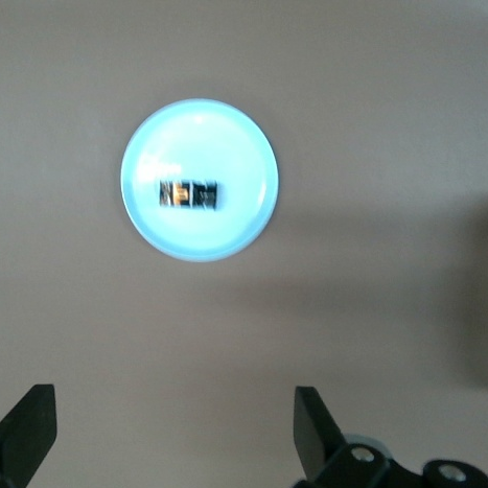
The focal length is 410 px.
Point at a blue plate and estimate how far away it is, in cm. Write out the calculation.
Location: (195, 143)
Opposite edges: (199, 99), (199, 260)
Apparent size = 260 − 99 = 161 px
True size ≈ 18.9 cm
Distance = focal length × true size / apparent size = 410 × 18.9 / 161 = 48.1 cm
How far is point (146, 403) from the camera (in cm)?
54.3
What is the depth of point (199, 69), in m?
0.477
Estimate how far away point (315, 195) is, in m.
0.495
